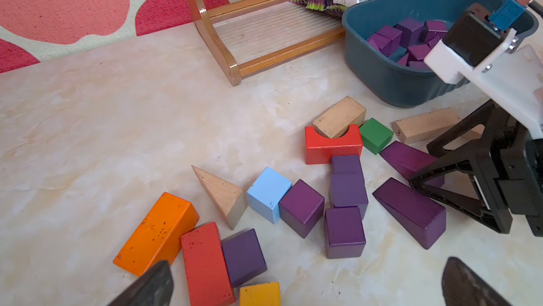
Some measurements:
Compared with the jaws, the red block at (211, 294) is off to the left.
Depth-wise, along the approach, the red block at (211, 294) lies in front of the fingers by six centimetres.
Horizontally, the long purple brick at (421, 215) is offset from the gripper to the right.
